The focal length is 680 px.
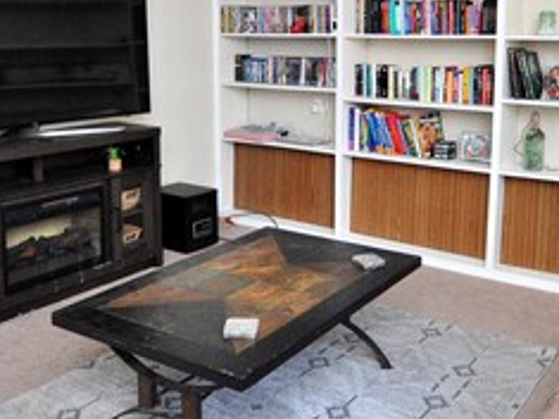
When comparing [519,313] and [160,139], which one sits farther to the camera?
[160,139]

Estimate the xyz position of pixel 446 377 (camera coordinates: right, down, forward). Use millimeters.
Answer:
(639, 619, 2664)

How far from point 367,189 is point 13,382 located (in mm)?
2214

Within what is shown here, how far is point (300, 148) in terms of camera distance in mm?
4291

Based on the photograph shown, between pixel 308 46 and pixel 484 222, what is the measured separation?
1.67 meters

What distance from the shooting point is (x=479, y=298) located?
3416 millimetres

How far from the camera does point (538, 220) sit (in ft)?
11.5

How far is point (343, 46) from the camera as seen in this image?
3962 mm

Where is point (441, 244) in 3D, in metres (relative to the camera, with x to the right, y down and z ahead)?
(0.94, 0.18, 3.92)

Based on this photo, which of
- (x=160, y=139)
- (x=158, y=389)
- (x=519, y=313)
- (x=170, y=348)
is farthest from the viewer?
(x=160, y=139)

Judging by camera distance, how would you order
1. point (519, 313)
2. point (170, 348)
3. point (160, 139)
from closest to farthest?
point (170, 348) < point (519, 313) < point (160, 139)

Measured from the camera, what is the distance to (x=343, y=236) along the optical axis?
426cm

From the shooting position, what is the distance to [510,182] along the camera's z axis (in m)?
3.58

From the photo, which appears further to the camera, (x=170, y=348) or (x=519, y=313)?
(x=519, y=313)

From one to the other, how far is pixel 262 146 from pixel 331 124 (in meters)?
0.48

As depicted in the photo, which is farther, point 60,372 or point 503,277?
point 503,277

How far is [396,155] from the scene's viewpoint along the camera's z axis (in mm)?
3929

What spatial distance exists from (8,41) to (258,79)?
1.74 m

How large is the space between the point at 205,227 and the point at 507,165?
1786mm

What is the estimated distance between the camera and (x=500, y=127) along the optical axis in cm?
350

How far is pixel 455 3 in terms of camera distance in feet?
11.8

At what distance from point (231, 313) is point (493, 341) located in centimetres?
130

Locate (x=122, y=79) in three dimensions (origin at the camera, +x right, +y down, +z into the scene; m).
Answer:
(-0.86, -0.73, 3.77)
